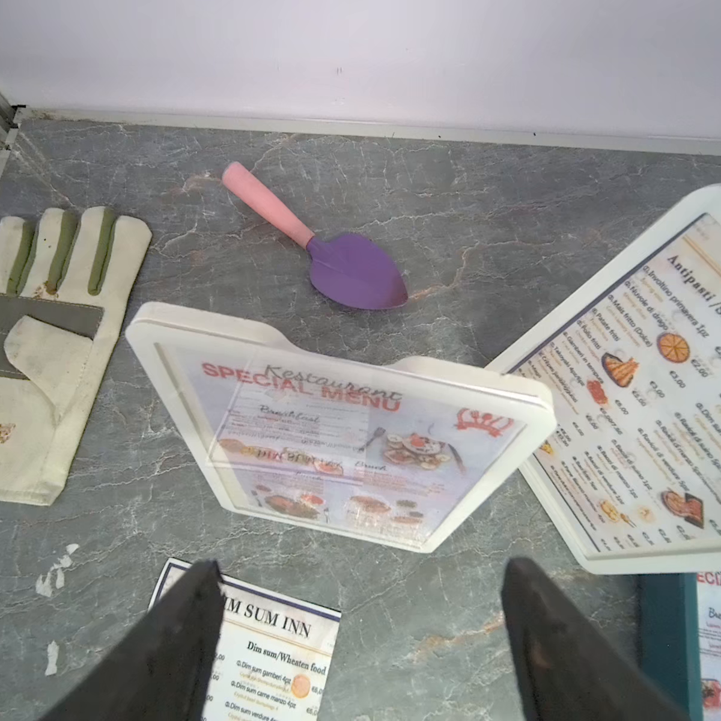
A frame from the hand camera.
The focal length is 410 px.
Q1. After going 80 cm forward, am I still short of the purple trowel at (355, 274)? Yes or no?
A1. no

Q2. The DIM SUM INN menu at (279, 634) — how far ahead of the fingertips along the approach axis in cm? Round it.
A2. 12 cm

Q3. left/right + up/down from the gripper's centerline to the DIM SUM INN menu at (279, 634)
[cm] Round it.
A3. left: 6 cm, then down: 22 cm

Q4. Along the direction of approach, how far does the white menu holder at (351, 449) lie ahead of the tips in cm? Round it.
A4. 10 cm

